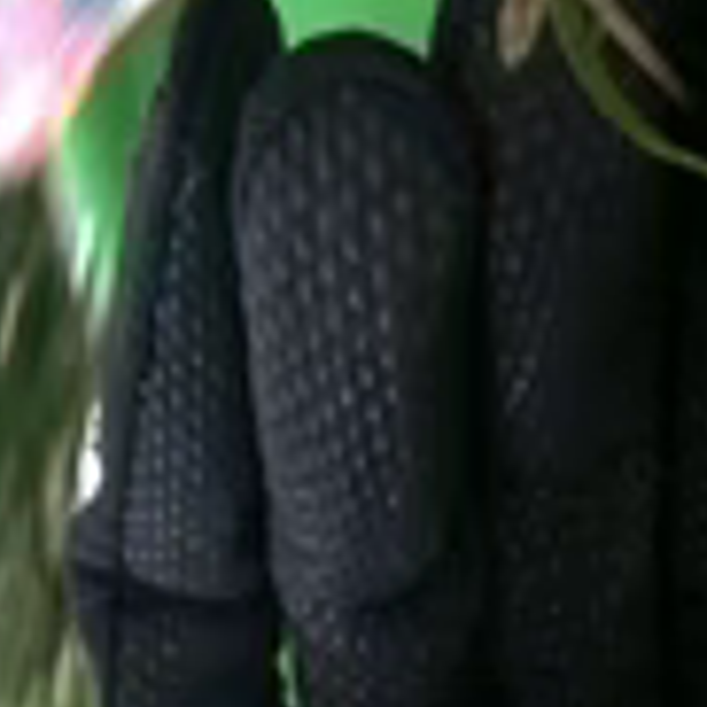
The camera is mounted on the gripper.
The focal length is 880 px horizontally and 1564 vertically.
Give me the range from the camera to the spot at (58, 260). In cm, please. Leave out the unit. 307.7
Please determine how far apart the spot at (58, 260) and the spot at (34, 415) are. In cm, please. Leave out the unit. 30.5
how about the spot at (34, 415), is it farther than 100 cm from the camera Yes.
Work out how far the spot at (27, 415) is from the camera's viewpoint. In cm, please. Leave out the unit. 312.4
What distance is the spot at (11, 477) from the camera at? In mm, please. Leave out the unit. 3149
